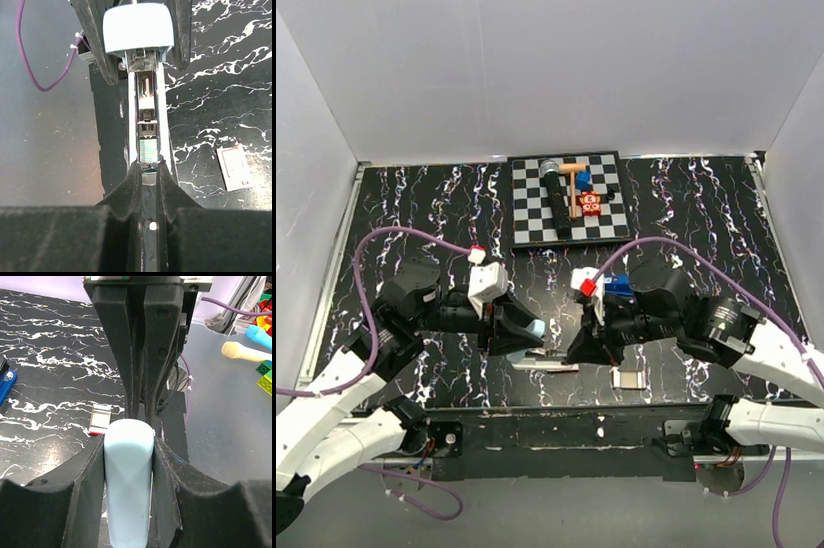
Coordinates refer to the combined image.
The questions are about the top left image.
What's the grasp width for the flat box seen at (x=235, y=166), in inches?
About 1.6 inches.
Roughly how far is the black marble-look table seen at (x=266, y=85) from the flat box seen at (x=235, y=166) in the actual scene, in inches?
About 5.7 inches.
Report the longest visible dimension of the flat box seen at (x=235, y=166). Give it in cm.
About 6.4 centimeters.
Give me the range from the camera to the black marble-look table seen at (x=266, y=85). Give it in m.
About 0.363 meters.
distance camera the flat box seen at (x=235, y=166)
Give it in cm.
About 34.1 centimeters.
